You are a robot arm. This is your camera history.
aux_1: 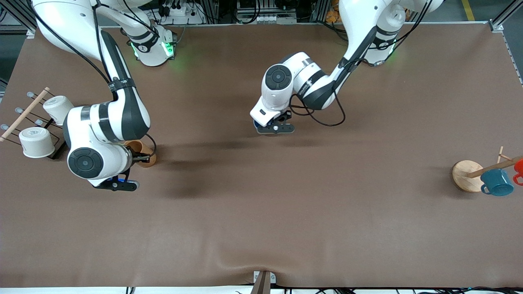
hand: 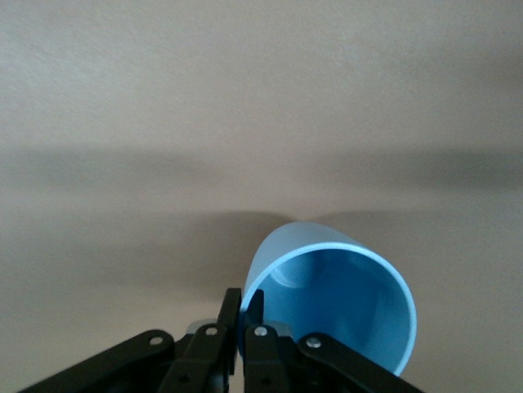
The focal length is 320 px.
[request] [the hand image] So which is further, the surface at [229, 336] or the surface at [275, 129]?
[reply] The surface at [275, 129]
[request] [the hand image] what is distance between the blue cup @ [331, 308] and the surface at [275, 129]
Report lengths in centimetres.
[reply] 13.0 centimetres
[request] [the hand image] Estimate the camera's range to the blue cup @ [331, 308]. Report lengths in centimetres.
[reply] 20.5 centimetres
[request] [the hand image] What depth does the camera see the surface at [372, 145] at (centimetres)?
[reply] 23.5 centimetres
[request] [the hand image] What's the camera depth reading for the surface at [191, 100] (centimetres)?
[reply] 22.6 centimetres
